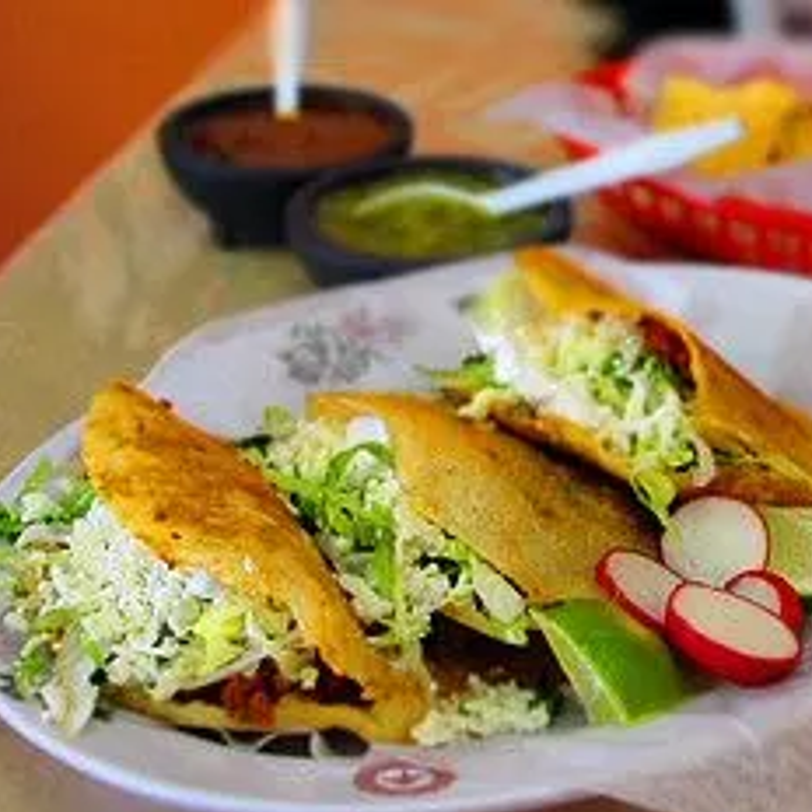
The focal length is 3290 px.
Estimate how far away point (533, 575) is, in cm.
83.0
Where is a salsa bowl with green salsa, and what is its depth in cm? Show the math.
Pixel: (411, 222)
Opposite edges: (288, 229), (568, 204)
Span in pixels = √((568 − 288)² + (229 − 204)²) = 281 px
Actual span ≈ 9.2 cm
Depth = focal length × actual span ÷ span in pixels = 3290 × 9.2 ÷ 281 = 107.7 cm
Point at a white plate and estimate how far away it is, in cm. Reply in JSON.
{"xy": [435, 334], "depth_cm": 100.8}
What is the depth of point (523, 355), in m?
0.921
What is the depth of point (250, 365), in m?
0.984
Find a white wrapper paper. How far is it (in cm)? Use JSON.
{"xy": [708, 761], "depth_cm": 77.4}
